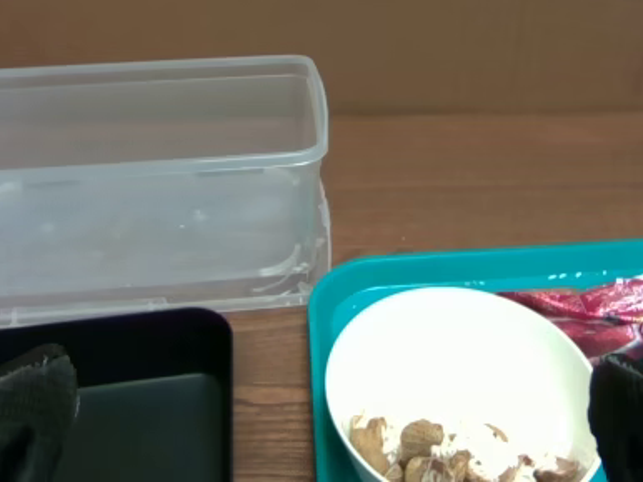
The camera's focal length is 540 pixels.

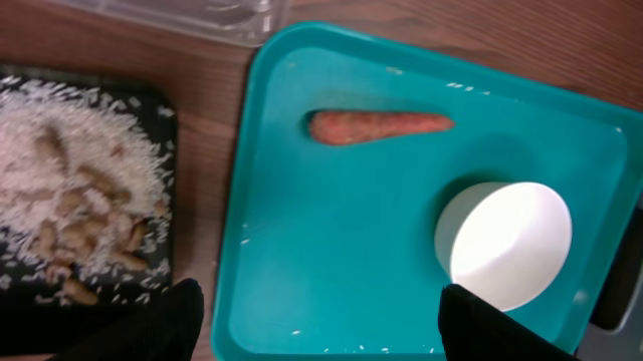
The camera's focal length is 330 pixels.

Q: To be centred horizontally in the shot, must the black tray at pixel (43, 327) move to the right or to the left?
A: Right.
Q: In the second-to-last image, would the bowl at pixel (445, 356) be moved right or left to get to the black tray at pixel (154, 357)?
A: Left.
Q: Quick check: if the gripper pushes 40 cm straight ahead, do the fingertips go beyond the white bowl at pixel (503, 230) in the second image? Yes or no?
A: Yes.
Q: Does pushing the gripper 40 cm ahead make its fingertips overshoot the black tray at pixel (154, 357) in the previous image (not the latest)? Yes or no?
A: Yes.
